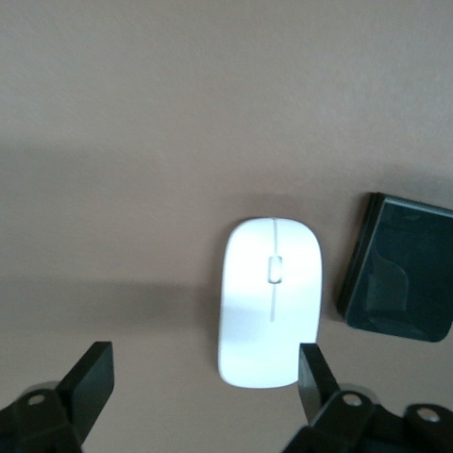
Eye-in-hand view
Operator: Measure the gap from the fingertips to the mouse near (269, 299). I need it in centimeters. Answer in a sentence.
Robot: The mouse near (269, 299) lies roughly 5.9 cm from the fingertips.
